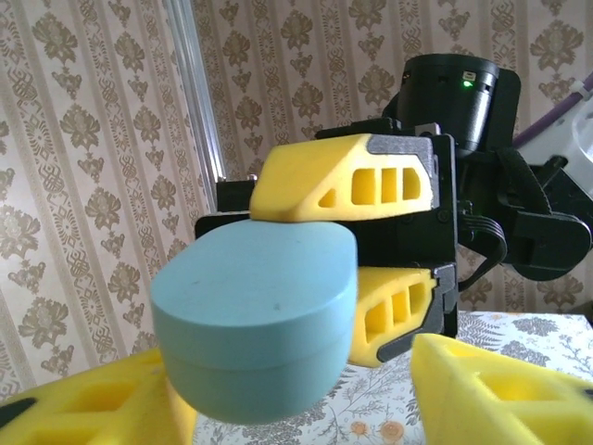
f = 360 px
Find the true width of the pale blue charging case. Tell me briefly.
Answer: About 1.3 inches across.
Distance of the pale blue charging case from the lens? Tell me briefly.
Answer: About 2.2 inches.
